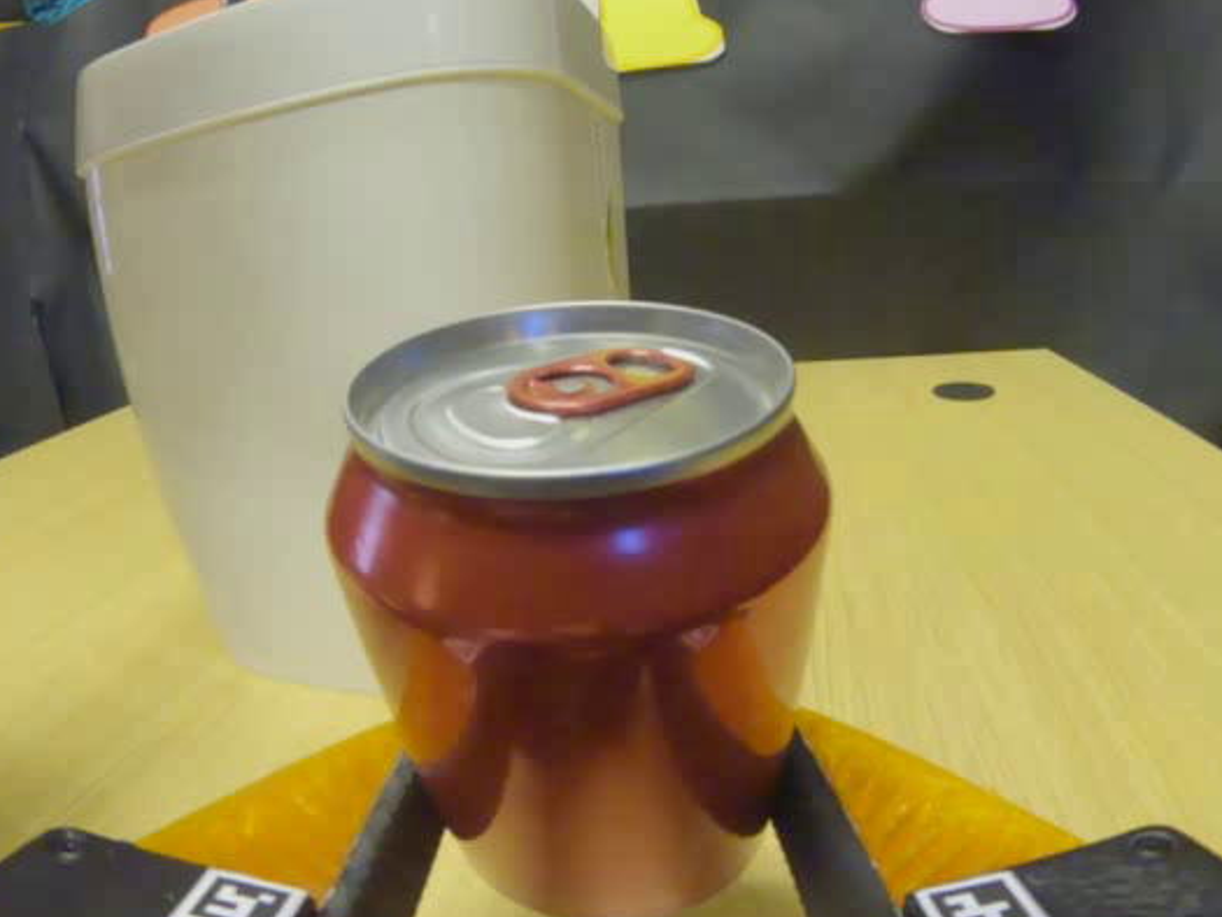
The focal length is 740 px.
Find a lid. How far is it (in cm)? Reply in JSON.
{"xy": [562, 399], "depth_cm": 8.6}
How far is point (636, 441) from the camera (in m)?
0.076
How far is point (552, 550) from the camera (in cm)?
7.1
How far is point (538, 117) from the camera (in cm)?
21.7
